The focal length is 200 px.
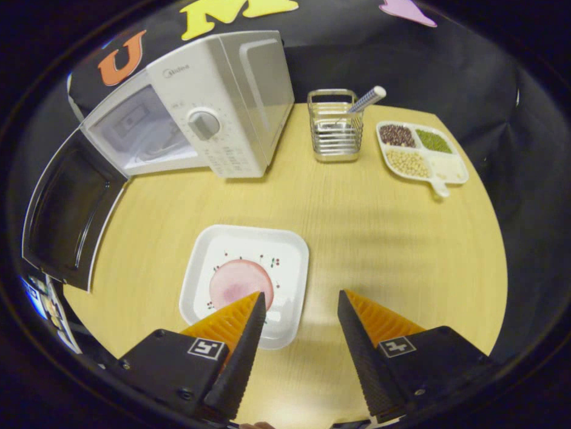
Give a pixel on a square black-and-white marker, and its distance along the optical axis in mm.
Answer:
[204,347], 63 mm

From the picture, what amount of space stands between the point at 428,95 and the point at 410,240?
1.678ft

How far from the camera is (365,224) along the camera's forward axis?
0.747 ft

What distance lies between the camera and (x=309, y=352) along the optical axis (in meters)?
0.161

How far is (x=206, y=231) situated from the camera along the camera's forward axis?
249 mm

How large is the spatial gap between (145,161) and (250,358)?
46.8cm

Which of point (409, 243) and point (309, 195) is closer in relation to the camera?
point (409, 243)

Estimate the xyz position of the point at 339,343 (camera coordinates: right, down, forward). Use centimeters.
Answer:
(5.6, 15.7, 16.0)

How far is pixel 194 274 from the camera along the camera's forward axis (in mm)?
227

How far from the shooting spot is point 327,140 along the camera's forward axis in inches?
10.31

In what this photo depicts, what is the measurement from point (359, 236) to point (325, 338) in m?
0.142

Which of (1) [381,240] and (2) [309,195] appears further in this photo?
(2) [309,195]

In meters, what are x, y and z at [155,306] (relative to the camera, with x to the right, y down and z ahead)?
(-0.207, 0.160, 0.219)

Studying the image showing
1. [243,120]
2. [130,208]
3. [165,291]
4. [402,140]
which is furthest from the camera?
[130,208]

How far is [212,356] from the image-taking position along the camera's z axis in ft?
0.186

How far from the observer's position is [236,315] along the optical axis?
0.351ft

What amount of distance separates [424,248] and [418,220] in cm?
4.5

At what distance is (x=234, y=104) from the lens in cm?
17.1
